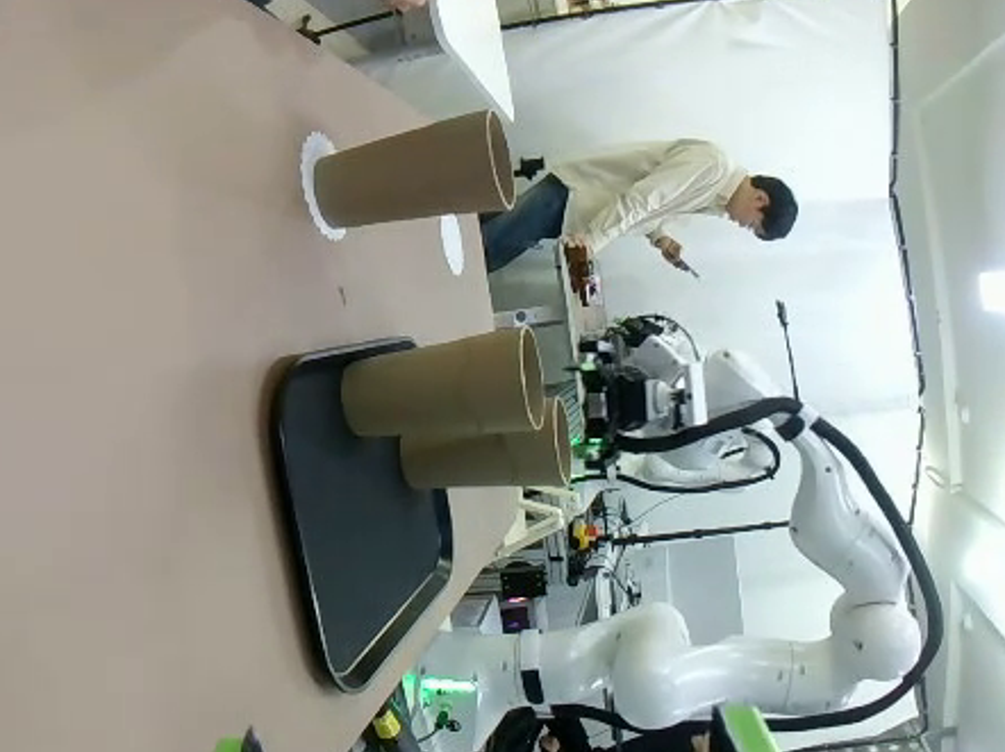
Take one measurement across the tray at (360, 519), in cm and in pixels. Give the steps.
Actual span: about 26.2 cm
Edges: (332, 352), (394, 647)
Apparent span = sqrt((394 - 332)^2 + (647 - 352)^2) = 301 px
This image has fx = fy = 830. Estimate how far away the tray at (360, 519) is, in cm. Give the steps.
Distance from the camera = focal length * actual span / apparent span = 830 * 26.2 / 301 = 72.2 cm
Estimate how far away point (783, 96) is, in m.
2.908
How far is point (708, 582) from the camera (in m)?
2.655
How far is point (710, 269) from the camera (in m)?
3.274
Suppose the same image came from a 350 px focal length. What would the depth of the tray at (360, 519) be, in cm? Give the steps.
Distance from the camera = focal length * actual span / apparent span = 350 * 26.2 / 301 = 30.5 cm
